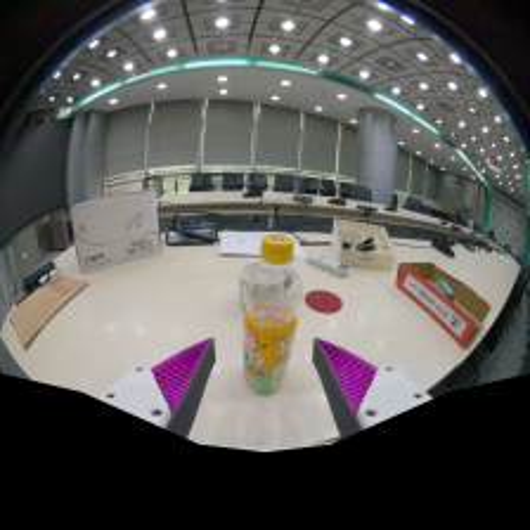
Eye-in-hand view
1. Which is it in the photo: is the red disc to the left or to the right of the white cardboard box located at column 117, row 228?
right
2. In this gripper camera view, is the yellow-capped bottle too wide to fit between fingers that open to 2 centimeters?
yep
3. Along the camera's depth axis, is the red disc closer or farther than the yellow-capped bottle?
farther
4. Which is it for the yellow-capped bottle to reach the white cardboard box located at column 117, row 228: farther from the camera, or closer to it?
farther
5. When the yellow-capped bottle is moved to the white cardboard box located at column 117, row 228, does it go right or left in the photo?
left
